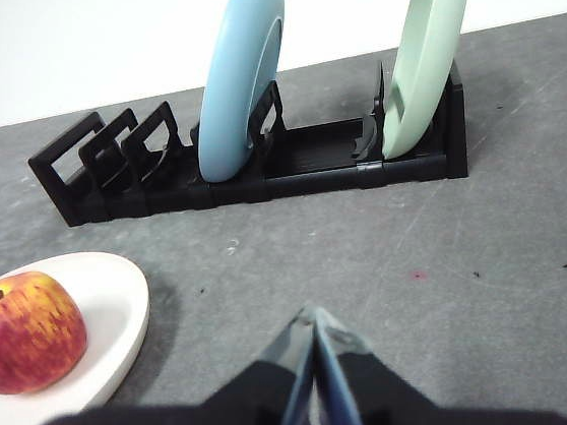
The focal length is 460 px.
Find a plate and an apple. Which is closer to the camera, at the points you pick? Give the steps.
Plate: pixel (120, 311), depth ≈ 33.7 cm
Apple: pixel (28, 332), depth ≈ 26.6 cm
Depths: 26.6 < 33.7
Closer: apple
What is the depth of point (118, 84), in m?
0.791
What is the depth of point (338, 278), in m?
0.318
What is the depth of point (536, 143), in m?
0.397
